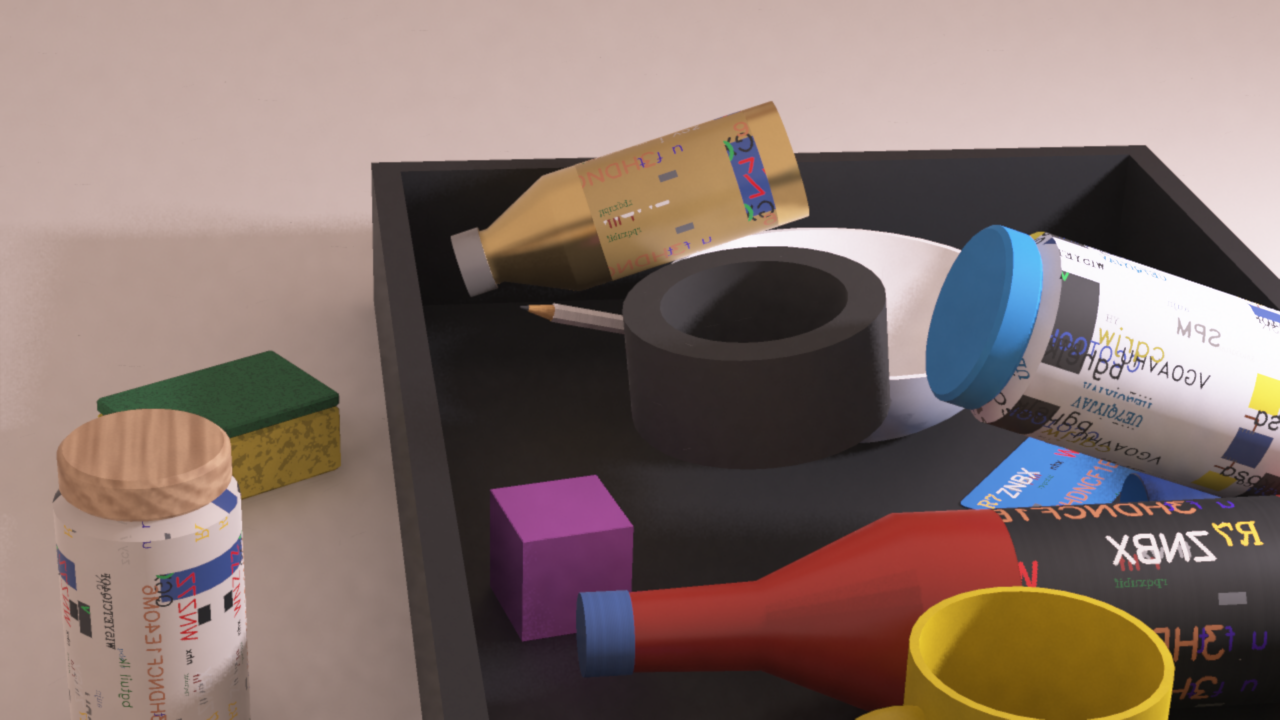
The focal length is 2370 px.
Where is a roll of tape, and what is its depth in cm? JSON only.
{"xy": [757, 381], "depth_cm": 91.4}
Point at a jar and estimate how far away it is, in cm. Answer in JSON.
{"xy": [1110, 361], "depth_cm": 85.6}
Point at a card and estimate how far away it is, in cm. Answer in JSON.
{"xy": [1048, 479], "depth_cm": 104.1}
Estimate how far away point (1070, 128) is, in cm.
148.2
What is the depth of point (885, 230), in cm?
121.5
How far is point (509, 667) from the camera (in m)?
0.890
